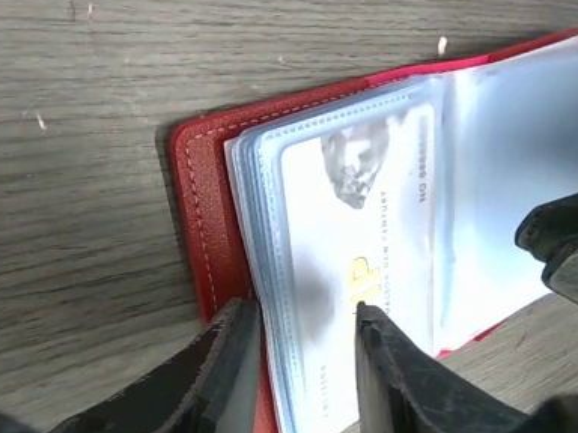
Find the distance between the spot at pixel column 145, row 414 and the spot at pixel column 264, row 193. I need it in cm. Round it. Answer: About 7 centimetres
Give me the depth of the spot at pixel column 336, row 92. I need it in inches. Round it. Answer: About 6 inches
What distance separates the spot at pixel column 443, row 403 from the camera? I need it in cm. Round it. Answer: About 8 centimetres
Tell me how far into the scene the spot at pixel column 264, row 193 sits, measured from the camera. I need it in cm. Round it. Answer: About 14 centimetres
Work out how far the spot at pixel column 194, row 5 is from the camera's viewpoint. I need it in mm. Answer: About 128 millimetres
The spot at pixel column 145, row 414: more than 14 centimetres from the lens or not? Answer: No
